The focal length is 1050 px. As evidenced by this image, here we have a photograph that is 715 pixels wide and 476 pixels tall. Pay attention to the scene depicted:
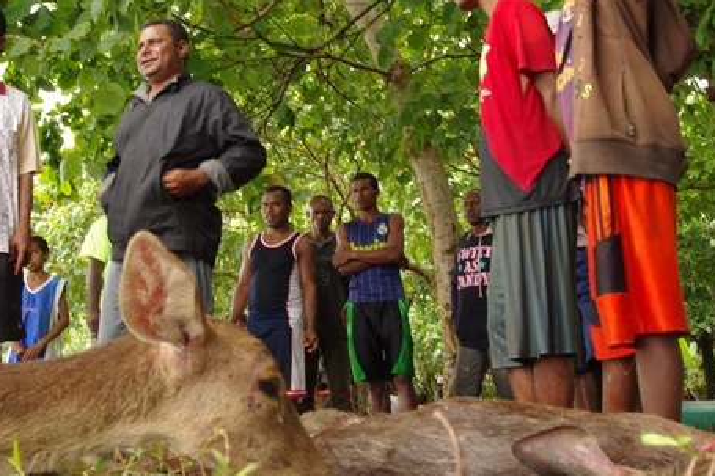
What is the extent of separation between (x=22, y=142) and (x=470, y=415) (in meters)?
3.24

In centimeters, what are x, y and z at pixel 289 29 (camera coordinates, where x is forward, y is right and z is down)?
(933, -60, -187)

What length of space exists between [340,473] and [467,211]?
6.54m

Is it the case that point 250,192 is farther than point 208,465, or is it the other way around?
point 250,192

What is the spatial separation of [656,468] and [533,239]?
1.37 metres

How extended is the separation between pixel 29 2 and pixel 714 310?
47.5 ft

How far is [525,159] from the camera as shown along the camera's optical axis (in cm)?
401

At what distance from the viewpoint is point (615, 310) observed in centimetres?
353

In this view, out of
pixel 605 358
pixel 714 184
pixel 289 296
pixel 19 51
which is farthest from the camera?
pixel 714 184

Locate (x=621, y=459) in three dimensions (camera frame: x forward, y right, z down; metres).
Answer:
(2.85, 0.70, 0.59)

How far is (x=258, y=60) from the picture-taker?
781 cm

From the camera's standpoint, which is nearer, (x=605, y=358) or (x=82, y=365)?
(x=82, y=365)

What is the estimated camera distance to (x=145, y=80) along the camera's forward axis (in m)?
5.77

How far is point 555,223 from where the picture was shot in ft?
13.0

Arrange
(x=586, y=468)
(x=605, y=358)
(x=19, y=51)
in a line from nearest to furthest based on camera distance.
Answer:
1. (x=586, y=468)
2. (x=605, y=358)
3. (x=19, y=51)

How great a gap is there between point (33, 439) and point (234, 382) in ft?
1.71

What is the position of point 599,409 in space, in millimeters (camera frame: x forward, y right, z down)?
(6136, 1394, 987)

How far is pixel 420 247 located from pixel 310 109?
22.2 feet

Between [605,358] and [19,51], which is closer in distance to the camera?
[605,358]

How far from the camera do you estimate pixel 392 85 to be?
30.5 feet

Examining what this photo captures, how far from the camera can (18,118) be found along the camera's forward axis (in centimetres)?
529

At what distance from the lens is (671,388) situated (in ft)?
11.5

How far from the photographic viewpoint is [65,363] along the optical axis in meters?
2.80
